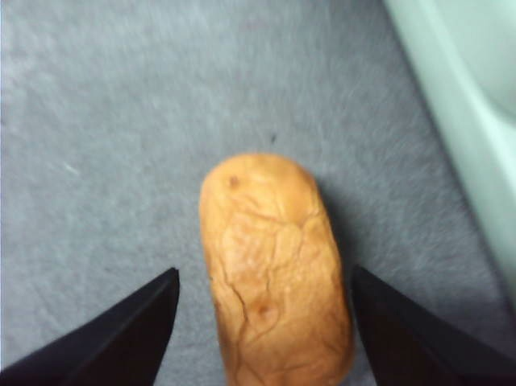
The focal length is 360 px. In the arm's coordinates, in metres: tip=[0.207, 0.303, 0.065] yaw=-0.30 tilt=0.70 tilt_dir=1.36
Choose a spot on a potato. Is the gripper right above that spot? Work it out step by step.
Potato: pixel (270, 241)
Going straight down, the gripper lands at: (267, 279)
Offset right in the picture: about 0.001 m
Offset up in the picture: about 0.010 m
Picture right, in the arm's axes = (cos(yaw), sin(yaw)) = (cos(-0.30), sin(-0.30)) = (0.955, -0.296)
Picture up, in the arm's axes = (-sin(yaw), cos(yaw)) = (0.296, 0.955)
Move = offset right * picture right + offset up * picture up = 0.001 * (0.955, -0.296) + 0.010 * (0.296, 0.955) = (0.004, 0.009) m
New position = tip + move = (0.207, 0.303) + (0.004, 0.009) = (0.211, 0.312) m
Distance to move = sqrt(0.004^2 + 0.009^2) = 0.010 m
Lined up (within 0.02 m)? 0.010 < 0.02, so yes
